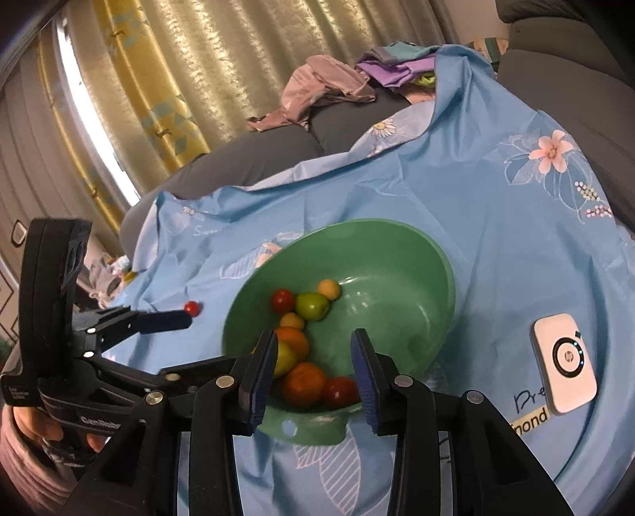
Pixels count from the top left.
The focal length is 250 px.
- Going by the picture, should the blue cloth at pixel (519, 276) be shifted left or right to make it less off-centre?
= left
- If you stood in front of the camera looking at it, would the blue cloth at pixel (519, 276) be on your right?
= no
